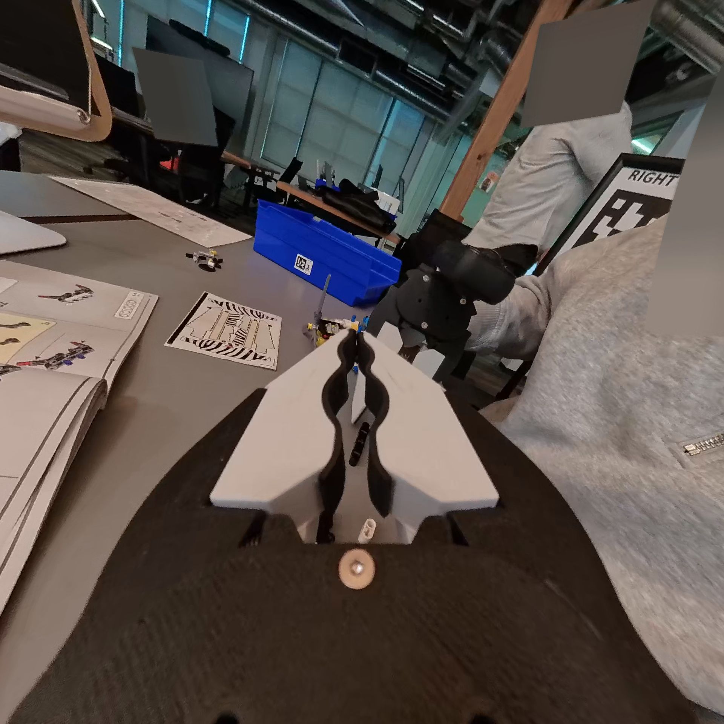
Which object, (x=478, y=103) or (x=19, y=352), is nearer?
(x=19, y=352)

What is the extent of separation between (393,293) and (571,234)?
29.24 inches

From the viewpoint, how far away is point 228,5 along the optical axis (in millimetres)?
4785

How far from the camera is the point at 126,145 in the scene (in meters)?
2.061

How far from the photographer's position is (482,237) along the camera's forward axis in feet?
3.990

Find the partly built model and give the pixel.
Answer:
(333, 327)

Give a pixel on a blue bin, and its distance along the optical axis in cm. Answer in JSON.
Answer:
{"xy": [325, 254], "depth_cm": 59.8}

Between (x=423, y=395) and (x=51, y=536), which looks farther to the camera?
(x=51, y=536)

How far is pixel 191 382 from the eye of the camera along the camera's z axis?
261 mm

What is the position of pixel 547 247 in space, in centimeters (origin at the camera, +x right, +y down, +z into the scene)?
(66.3, -40.9, 108.5)

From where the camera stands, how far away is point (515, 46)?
3.126m

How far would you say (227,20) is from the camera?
4.875m

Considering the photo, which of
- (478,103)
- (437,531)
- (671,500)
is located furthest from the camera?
(478,103)

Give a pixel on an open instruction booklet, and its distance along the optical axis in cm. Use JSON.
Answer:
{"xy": [59, 333], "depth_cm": 23.4}

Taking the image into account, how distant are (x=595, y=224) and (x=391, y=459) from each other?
91.8 centimetres

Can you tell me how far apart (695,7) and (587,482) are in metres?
2.980

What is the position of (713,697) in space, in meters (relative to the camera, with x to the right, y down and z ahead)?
(0.172, 0.165, 0.149)

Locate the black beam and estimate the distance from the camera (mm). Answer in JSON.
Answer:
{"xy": [359, 442], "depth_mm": 274}

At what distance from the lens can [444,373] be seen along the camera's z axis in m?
0.286

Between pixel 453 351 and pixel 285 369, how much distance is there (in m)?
0.178

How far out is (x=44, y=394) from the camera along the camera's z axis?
0.161 m
